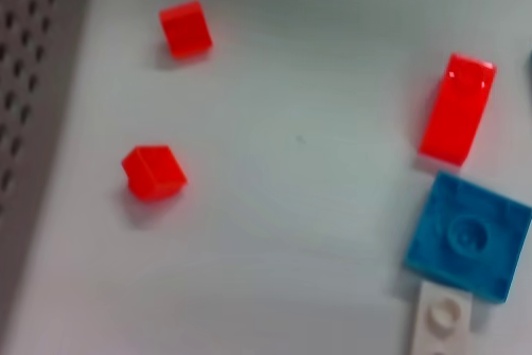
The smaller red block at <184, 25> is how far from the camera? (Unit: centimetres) 23.3
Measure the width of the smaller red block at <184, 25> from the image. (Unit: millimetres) 15
